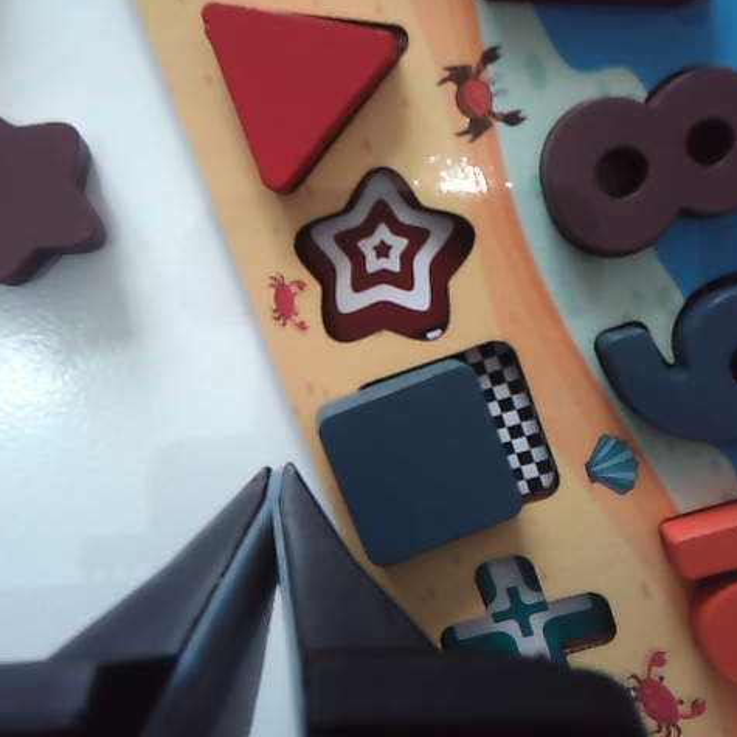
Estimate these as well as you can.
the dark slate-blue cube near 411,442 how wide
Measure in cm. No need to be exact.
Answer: Approx. 3 centimeters.
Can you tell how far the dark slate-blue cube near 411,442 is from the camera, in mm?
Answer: Approx. 137 millimeters.
